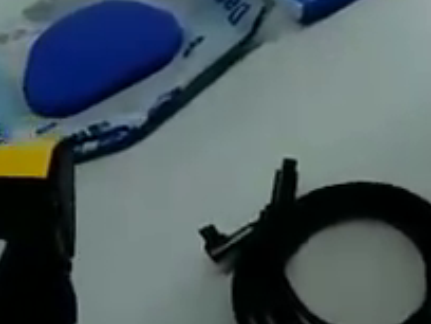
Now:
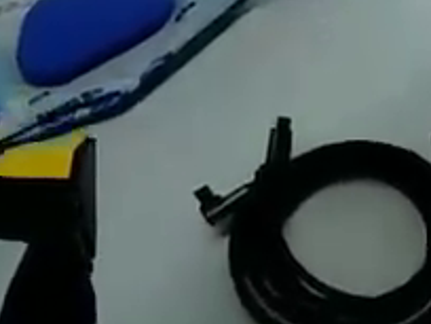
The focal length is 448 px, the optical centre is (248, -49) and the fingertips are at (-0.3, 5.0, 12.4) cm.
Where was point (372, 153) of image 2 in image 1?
[374, 194]
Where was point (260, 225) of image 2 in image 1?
[264, 264]
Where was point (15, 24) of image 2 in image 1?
[23, 53]
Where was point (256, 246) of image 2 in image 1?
[260, 284]
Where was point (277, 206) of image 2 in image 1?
[281, 245]
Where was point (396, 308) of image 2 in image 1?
out of view
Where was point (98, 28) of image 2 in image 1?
[105, 60]
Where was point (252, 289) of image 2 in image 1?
out of view
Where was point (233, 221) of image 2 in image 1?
[237, 259]
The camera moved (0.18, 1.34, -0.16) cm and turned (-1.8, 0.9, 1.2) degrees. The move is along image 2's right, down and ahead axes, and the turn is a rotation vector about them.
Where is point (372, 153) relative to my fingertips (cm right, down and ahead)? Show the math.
In image 1: (374, 194)
Lens distortion: too large to triangulate
Depth by eye ≈ 19.7 cm
Right of the camera ≈ 6.1 cm
Down from the camera ≈ 9.8 cm
From the fingertips = (right, down, depth) - fingertips = (6.1, 9.8, 19.7) - (-0.3, 5.0, 12.4) = (6.4, 4.8, 7.3) cm
Would the fingertips close on that exact spot? no
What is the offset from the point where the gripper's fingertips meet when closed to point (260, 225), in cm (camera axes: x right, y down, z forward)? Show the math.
In image 1: (264, 264)
Lens distortion: too large to triangulate
Depth by eye ≈ 16.9 cm
Right of the camera ≈ 0.5 cm
Down from the camera ≈ 11.9 cm
From the fingertips = (right, down, depth) - fingertips = (0.5, 11.9, 16.9) - (-0.3, 5.0, 12.4) = (0.8, 6.9, 4.5) cm
Would the fingertips close on that exact spot? no
